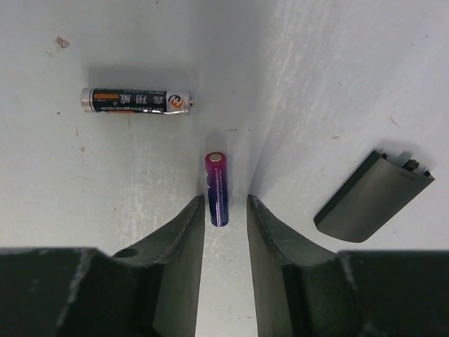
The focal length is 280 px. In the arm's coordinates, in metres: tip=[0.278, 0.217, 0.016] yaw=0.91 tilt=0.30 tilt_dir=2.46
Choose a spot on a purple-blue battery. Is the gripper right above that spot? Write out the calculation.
Purple-blue battery: at (215, 159)
Spot straight below the gripper: (225, 201)
Offset right in the picture ≈ -0.004 m
Offset up in the picture ≈ 0.028 m
Picture right, in the arm's axes = (cos(yaw), sin(yaw)) = (cos(0.91), sin(0.91)) = (0.614, 0.790)
Picture up, in the arm's axes = (-sin(yaw), cos(yaw)) = (-0.790, 0.614)
Move = offset right * picture right + offset up * picture up = -0.004 * (0.614, 0.790) + 0.028 * (-0.790, 0.614) = (-0.025, 0.014) m
Goal = tip + move = (0.278, 0.217) + (-0.025, 0.014) = (0.253, 0.231) m
Distance to move = sqrt((-0.025)^2 + 0.014^2) = 0.029 m
Lined up (within 0.02 m)? 0.029 >= 0.02, so no
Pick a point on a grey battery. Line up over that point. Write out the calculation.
Grey battery: at (113, 101)
Spot straight below the gripper: (225, 201)
Offset right in the picture ≈ -0.043 m
Offset up in the picture ≈ 0.060 m
Picture right, in the arm's axes = (cos(yaw), sin(yaw)) = (cos(0.91), sin(0.91)) = (0.614, 0.790)
Picture up, in the arm's axes = (-sin(yaw), cos(yaw)) = (-0.790, 0.614)
Move = offset right * picture right + offset up * picture up = -0.043 * (0.614, 0.790) + 0.060 * (-0.790, 0.614) = (-0.074, 0.003) m
Goal = tip + move = (0.278, 0.217) + (-0.074, 0.003) = (0.204, 0.220) m
Distance to move = sqrt((-0.074)^2 + 0.003^2) = 0.074 m
Lined up before moving (within 0.02 m)? 0.074 >= 0.02, so no
